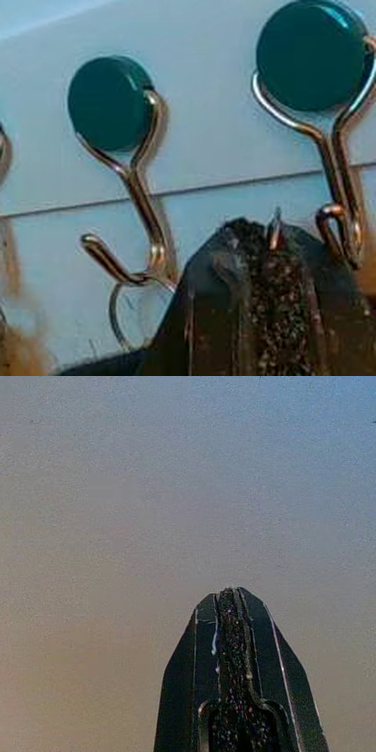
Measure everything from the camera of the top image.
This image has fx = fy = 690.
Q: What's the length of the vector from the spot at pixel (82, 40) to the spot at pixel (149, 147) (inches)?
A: 1.0 inches
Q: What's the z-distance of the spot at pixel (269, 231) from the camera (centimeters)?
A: 10.2 centimeters
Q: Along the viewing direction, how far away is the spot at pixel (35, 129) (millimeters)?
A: 150 millimeters
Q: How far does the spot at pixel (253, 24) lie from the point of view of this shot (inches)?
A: 4.6 inches
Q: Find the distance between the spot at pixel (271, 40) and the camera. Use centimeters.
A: 11.3 centimeters
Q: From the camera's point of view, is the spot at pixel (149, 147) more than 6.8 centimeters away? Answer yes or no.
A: yes
